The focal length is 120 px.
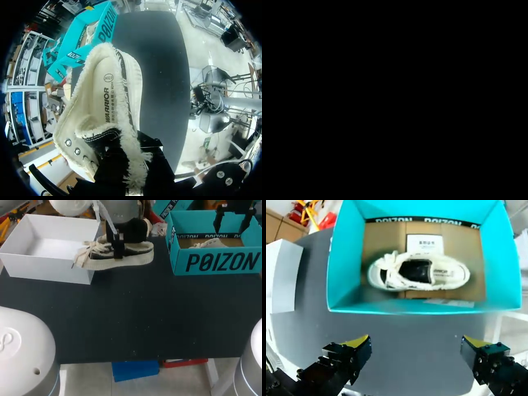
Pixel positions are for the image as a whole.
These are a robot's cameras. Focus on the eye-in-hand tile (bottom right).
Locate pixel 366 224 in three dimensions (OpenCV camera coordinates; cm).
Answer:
(-11.3, -24.5, 35.2)

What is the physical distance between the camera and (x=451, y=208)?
243mm

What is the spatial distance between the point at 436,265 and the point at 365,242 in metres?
0.232

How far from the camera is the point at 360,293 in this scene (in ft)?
1.179

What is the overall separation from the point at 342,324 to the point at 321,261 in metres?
0.248

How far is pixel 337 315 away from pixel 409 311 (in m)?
0.294

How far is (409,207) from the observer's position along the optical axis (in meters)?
0.268

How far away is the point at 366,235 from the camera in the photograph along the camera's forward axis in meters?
0.354

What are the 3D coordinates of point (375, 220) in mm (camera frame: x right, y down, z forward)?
(-79, -246, 336)

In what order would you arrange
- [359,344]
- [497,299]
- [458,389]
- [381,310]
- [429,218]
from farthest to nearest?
[458,389] > [429,218] > [497,299] > [381,310] > [359,344]

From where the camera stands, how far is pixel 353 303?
0.978 ft

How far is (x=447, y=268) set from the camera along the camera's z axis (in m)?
0.291

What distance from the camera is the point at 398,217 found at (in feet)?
1.032

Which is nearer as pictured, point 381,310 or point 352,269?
point 381,310

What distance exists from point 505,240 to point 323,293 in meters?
0.584

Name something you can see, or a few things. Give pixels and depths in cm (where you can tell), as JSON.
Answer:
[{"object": "teal shoebox", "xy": [423, 305]}, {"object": "white shoe", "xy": [418, 272], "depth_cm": 27.1}]

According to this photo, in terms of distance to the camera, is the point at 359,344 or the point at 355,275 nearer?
the point at 359,344

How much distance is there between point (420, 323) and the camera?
0.345m
